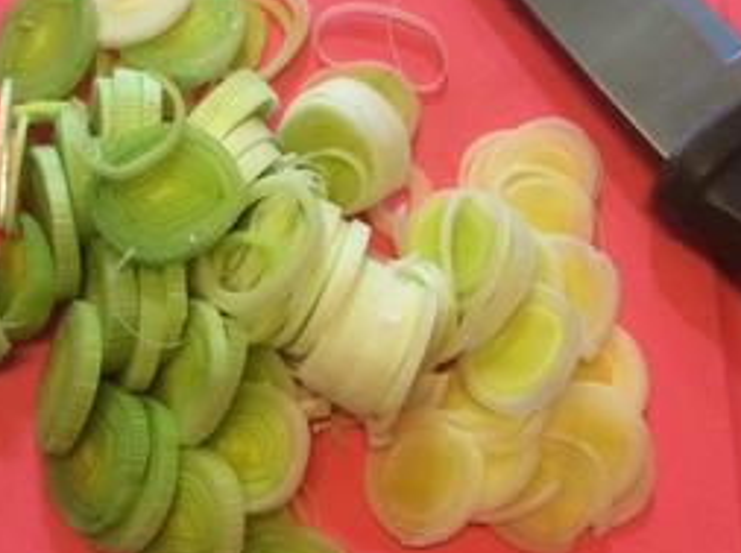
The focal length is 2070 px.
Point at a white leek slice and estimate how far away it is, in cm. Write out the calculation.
Pixel: (373, 343)
Edges: (338, 405), (408, 279)
Span in the image = sqrt((408 - 338)**2 + (405 - 279)**2) = 144 px
Physical span ~ 2.8 cm
Depth = focal length * physical span / span in the image = 2070 * 2.8 / 144 = 40.2 cm
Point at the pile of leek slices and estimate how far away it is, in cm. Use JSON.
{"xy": [285, 302], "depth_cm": 40.1}
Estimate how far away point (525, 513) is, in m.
0.413
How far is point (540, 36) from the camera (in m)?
0.462
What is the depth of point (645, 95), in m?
0.436
